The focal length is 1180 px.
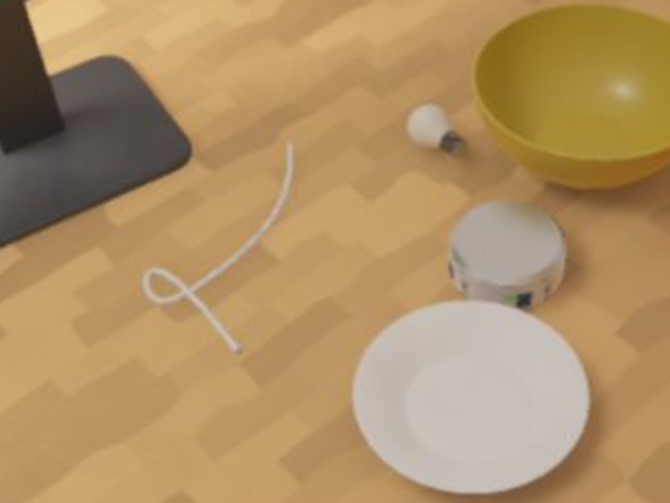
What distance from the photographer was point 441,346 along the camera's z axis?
2.706 ft

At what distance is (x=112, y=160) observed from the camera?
3.196 feet

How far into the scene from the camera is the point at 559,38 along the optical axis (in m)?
0.983

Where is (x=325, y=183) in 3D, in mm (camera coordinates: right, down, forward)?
(-7, -55, 954)

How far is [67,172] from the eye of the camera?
0.968 m

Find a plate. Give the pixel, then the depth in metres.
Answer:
(470, 396), 0.799 metres

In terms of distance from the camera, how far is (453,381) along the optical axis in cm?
80.8

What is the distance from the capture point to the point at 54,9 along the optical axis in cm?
113.7

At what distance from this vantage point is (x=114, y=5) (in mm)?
1136

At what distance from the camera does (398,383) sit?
2.644ft

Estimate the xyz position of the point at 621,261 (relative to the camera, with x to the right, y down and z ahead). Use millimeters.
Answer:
(214, 8, 876)

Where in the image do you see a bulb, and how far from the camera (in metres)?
(435, 131), 0.947 metres
